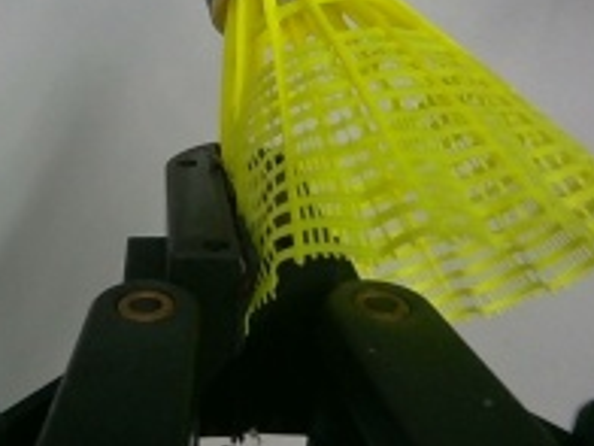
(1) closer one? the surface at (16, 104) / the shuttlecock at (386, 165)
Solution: The shuttlecock at (386, 165)
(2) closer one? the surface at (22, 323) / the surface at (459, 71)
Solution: The surface at (459, 71)
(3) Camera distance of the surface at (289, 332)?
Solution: About 85 millimetres
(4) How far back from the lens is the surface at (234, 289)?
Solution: About 81 millimetres
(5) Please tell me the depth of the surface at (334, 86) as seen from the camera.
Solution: About 92 millimetres
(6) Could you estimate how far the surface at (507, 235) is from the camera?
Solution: About 90 millimetres
